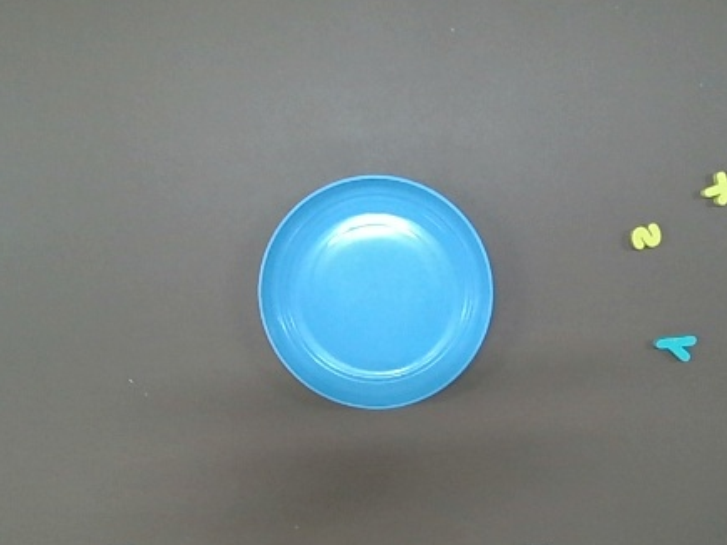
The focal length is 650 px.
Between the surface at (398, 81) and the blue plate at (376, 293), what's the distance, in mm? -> About 181 millimeters apart.
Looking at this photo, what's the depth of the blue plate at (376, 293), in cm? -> It's roughly 56.4 centimeters from the lens.
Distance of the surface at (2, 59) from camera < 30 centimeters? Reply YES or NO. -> NO
